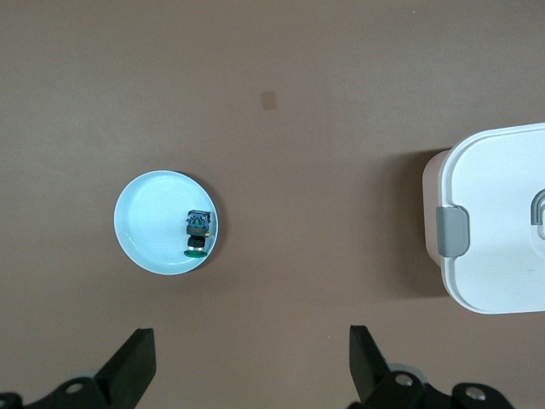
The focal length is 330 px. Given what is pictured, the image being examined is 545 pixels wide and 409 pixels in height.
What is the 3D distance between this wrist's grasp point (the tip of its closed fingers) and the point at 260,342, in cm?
48.6

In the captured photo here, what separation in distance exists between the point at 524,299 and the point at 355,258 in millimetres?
241

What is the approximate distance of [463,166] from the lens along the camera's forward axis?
0.388 m

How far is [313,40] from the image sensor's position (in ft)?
1.732

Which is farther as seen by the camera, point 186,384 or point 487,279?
point 186,384

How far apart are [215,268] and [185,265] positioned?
53 millimetres

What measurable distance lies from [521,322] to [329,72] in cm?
54.3

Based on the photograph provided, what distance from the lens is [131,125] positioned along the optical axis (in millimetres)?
567

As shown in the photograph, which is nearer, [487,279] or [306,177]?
[487,279]

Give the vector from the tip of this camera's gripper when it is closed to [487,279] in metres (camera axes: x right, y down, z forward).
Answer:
(0.275, 0.026, 0.244)

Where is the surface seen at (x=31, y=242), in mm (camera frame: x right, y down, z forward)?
(-454, 64, 611)

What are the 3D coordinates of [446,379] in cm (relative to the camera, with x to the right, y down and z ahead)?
(31.4, 31.4, 59.9)

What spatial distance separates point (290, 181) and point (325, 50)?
0.718 feet

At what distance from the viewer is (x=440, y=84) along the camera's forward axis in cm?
52.6

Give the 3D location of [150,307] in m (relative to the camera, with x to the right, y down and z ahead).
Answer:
(-0.234, 0.185, 0.615)

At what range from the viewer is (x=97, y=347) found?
2.081ft

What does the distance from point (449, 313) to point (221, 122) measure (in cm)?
51.8

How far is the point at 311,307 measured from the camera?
0.595 m

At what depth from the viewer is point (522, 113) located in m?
0.524

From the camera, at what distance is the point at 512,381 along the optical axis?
590 mm

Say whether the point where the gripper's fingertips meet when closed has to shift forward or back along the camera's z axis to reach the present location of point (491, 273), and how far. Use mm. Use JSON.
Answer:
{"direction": "forward", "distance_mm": 243}

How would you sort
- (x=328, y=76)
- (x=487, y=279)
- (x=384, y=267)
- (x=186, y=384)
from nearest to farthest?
1. (x=487, y=279)
2. (x=328, y=76)
3. (x=384, y=267)
4. (x=186, y=384)

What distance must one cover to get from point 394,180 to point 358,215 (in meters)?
0.083

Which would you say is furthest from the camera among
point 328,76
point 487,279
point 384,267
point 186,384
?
point 186,384

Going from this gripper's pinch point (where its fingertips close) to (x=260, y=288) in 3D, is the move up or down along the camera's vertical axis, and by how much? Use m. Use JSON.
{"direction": "down", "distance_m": 0.082}

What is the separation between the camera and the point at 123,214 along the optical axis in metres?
0.583

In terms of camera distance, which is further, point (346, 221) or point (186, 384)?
point (186, 384)
